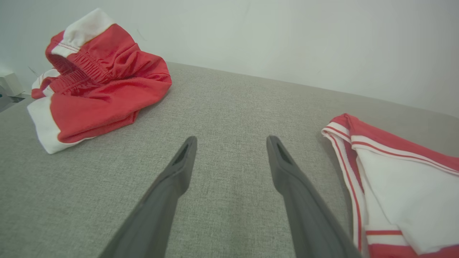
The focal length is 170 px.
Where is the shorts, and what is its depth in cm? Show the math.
Position in the image: (100, 82)
Opposite edges: (59, 33), (119, 128)
Span in pixels = sqrt((119 - 59)^2 + (128 - 33)^2) = 112 px
True span: about 12.7 cm
Depth = focal length * true span / span in pixels = 170 * 12.7 / 112 = 19.3 cm
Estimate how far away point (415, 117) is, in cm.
35.9
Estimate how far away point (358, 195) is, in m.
0.176
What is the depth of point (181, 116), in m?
0.236
